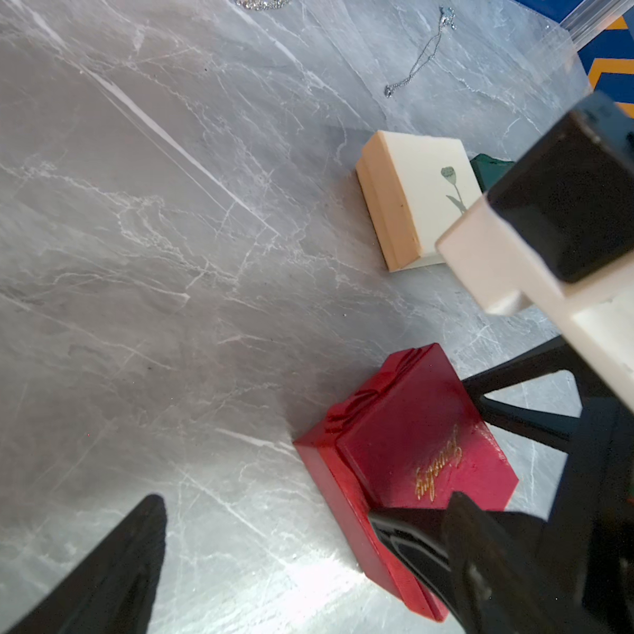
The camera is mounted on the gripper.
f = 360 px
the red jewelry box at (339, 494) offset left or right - right by 15 mm
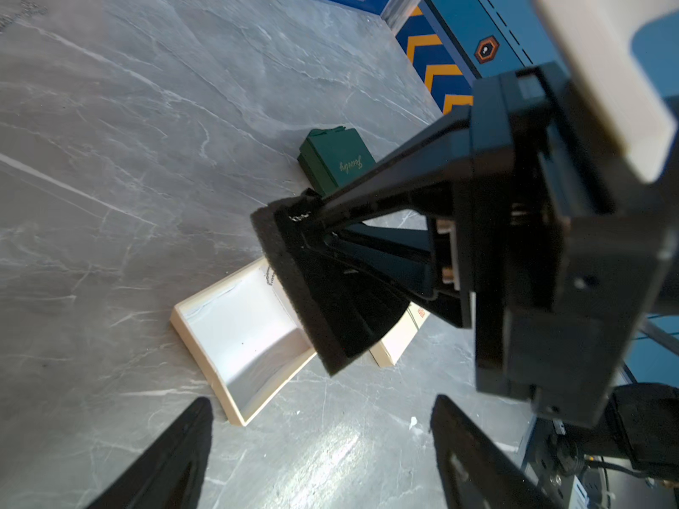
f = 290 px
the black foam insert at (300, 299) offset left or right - left by 11 mm
